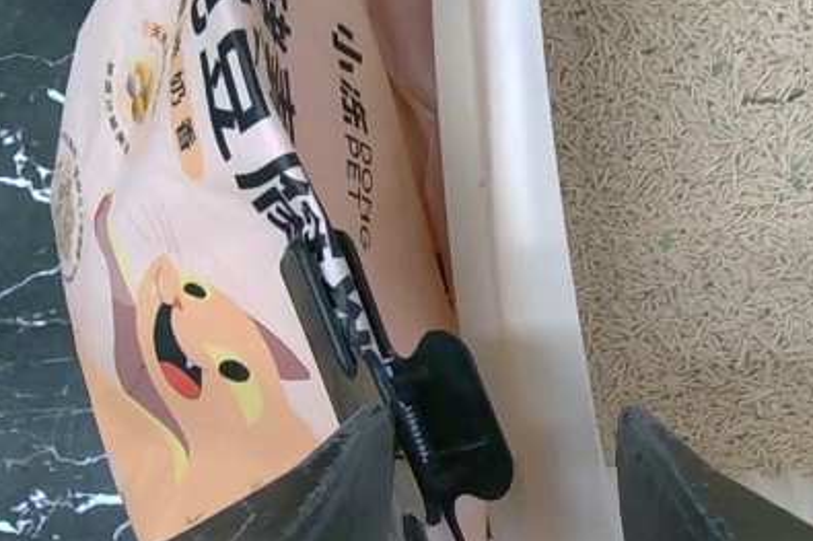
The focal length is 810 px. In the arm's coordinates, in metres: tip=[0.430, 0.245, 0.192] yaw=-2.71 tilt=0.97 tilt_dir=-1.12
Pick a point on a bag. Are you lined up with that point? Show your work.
Bag: at (229, 70)
Spot straight below the gripper: (523, 424)
Error right in the picture ~ -0.063 m
Error up in the picture ~ 0.080 m
Picture right, in the arm's axes = (cos(yaw), sin(yaw)) = (cos(-2.71), sin(-2.71)) = (-0.908, -0.418)
Picture up, in the arm's axes = (-sin(yaw), cos(yaw)) = (0.418, -0.908)
Move = error right * picture right + error up * picture up = -0.063 * (-0.908, -0.418) + 0.080 * (0.418, -0.908) = (0.091, -0.046) m
New position = tip + move = (0.430, 0.245) + (0.091, -0.046) = (0.521, 0.199) m
Length of the move = sqrt(0.091**2 + (-0.046)**2) = 0.102 m
Lined up (within 0.02 m)? 0.102 >= 0.02, so no
